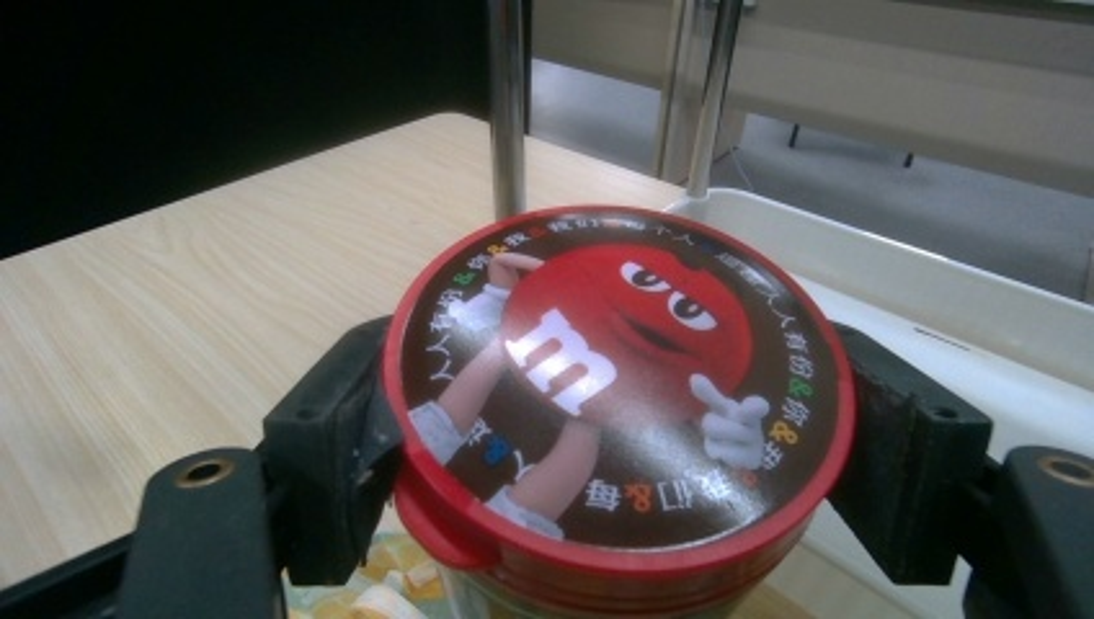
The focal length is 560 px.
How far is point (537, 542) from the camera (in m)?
0.061
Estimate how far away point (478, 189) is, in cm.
51.9
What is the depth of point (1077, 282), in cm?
164.5
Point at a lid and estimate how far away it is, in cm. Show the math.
Pixel: (617, 375)
Edges: (388, 389), (850, 389)
Size in pixels = 850 − 388 = 462 px
Real size ≈ 6.4 cm
Depth = focal length × real size ÷ size in pixels = 560 × 6.4 ÷ 462 = 7.8 cm
